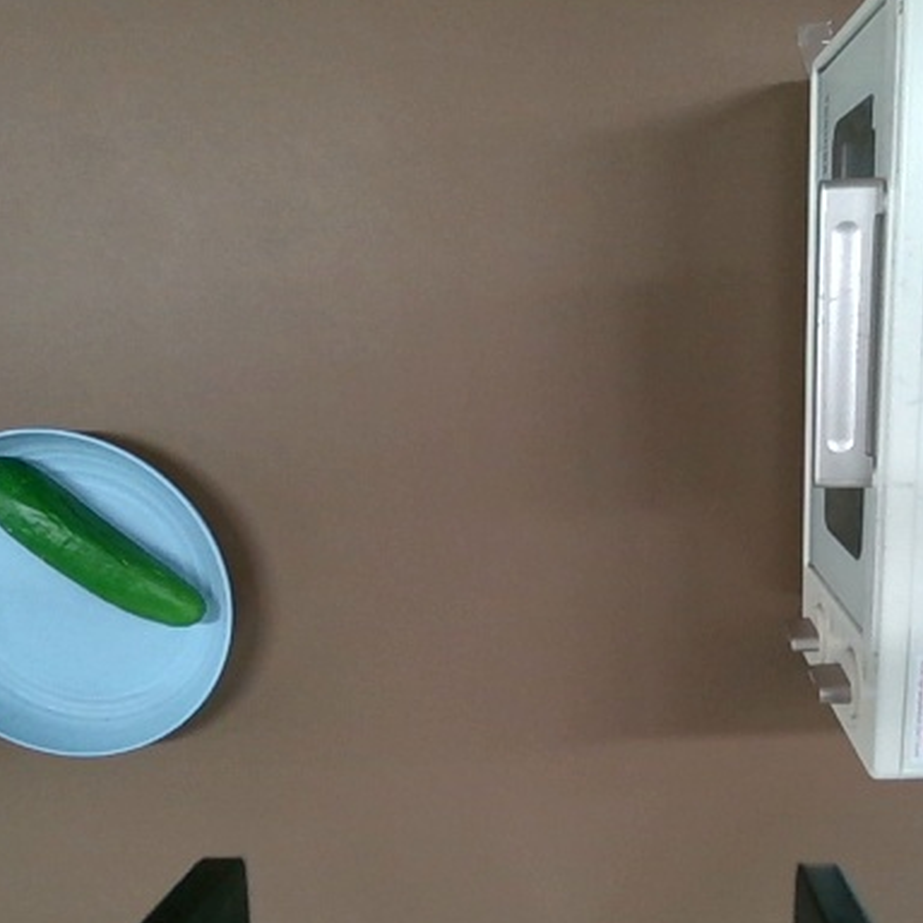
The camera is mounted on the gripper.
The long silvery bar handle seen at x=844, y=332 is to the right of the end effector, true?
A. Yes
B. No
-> A. Yes
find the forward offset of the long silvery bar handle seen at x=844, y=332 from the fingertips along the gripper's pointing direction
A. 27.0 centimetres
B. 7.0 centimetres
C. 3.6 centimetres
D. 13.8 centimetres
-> A. 27.0 centimetres
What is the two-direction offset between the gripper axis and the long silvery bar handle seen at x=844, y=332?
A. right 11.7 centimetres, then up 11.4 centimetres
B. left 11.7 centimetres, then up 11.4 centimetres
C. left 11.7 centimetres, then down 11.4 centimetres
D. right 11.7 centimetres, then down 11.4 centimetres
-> A. right 11.7 centimetres, then up 11.4 centimetres
